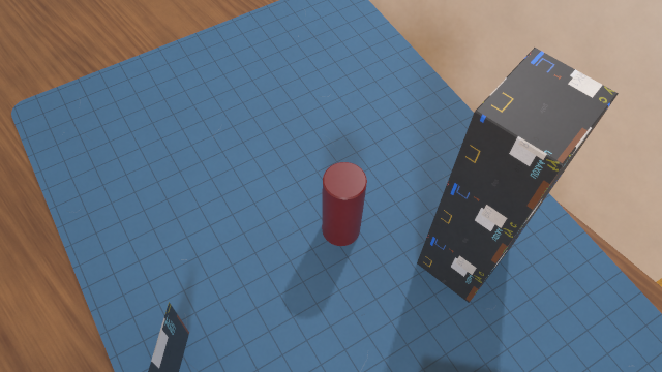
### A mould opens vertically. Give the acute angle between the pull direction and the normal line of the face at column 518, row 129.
1°

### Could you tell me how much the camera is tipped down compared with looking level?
59°

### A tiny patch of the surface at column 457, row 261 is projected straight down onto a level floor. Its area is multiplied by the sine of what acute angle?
0°

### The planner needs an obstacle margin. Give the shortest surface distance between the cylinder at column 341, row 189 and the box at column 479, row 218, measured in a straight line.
55 millimetres

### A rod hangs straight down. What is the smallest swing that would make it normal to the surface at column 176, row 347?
90°

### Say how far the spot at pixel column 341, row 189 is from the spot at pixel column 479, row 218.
104 millimetres

